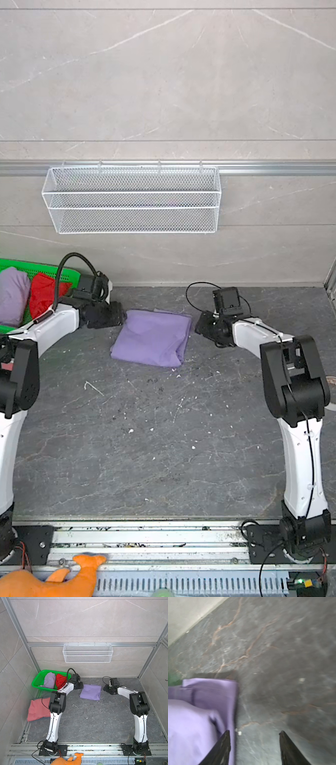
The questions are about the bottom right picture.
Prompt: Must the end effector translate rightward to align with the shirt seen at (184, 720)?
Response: No

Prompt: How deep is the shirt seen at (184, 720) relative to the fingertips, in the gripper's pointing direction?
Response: It's 47 mm.

